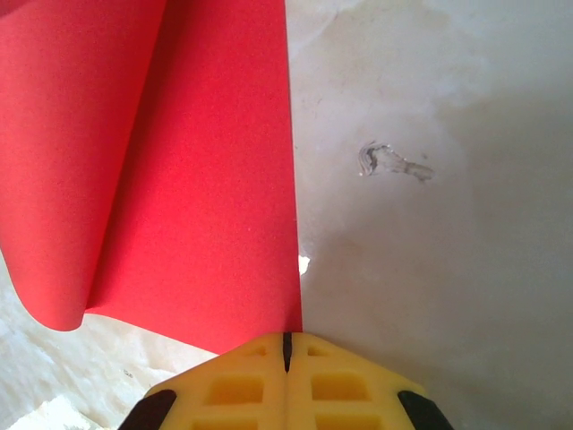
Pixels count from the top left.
Camera-to-pixel (364, 160) range?
Answer: 7.0 centimetres
Estimate depth: pixel (47, 242).
Answer: 10.7 centimetres
Distance from pixel (126, 258) to pixel (364, 160)?
Answer: 8.5 centimetres
